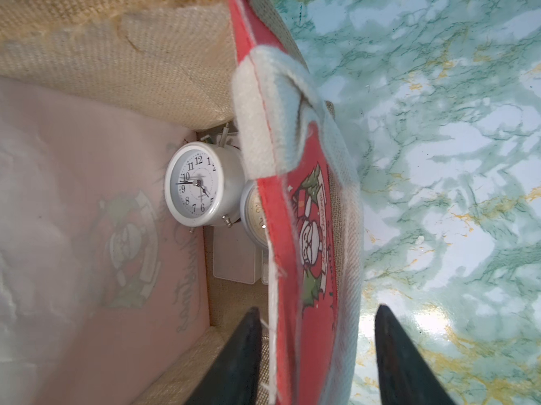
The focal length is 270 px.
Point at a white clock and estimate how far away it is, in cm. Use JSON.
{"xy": [204, 174], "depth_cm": 27.7}
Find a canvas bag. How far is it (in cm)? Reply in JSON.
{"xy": [121, 29], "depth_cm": 11.7}
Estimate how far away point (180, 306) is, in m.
0.289
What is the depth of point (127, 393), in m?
0.227
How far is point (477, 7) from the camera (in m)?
0.296
